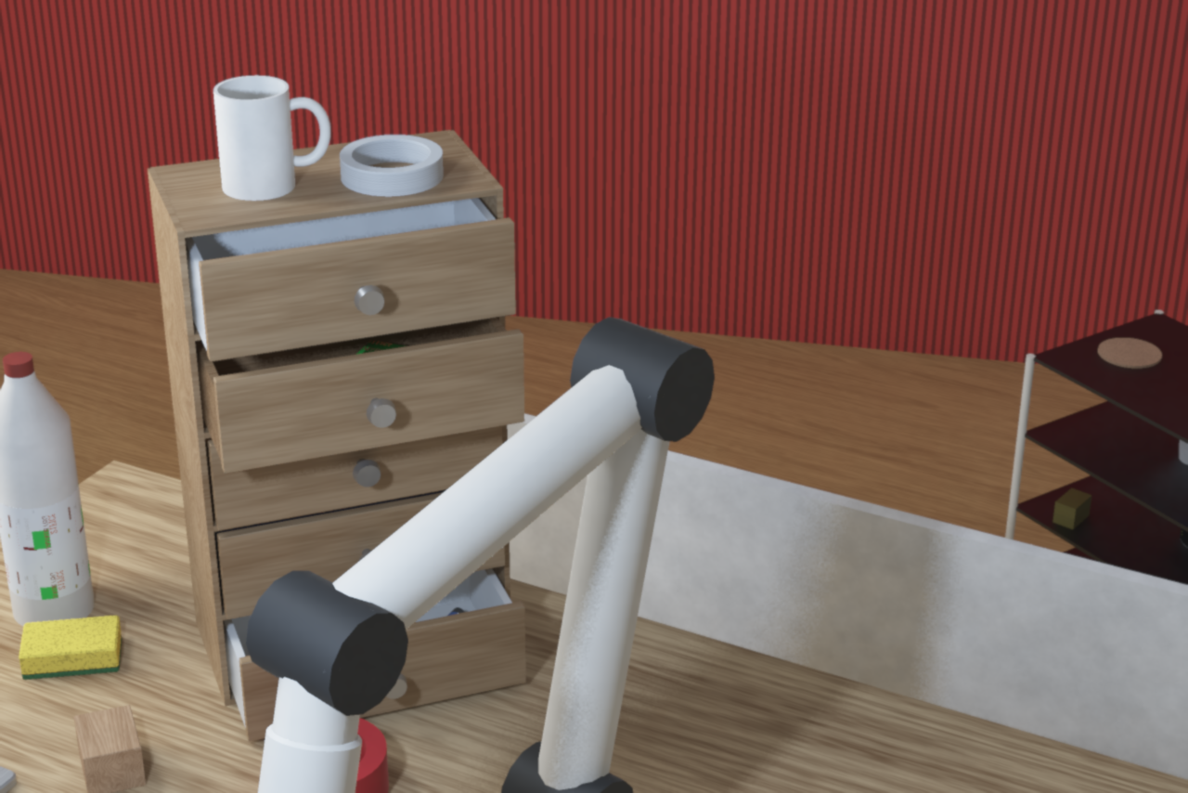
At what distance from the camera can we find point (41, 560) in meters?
2.185

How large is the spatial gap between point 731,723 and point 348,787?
2.128ft

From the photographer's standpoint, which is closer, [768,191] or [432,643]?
[432,643]

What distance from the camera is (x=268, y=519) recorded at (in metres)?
2.013

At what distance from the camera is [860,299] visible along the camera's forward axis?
454.7 centimetres

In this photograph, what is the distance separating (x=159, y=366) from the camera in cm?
451.1

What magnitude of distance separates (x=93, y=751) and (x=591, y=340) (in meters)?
0.677

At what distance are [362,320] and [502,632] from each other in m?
0.390

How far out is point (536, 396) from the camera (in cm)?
439.5

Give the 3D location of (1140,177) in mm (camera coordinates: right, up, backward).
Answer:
(1148, 459, -4291)

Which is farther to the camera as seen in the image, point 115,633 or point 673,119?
point 673,119

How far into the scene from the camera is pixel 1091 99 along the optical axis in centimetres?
423.5

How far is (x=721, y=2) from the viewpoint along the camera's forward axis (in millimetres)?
4294

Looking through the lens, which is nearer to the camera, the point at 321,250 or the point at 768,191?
the point at 321,250

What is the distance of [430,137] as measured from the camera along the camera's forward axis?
206.9cm

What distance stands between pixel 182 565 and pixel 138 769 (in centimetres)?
39.7

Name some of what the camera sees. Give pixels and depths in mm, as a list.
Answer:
- bottle [40, 501]: 2153 mm
- sponge [71, 647]: 2147 mm

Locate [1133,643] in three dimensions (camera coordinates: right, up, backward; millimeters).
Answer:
(567, -259, -2145)
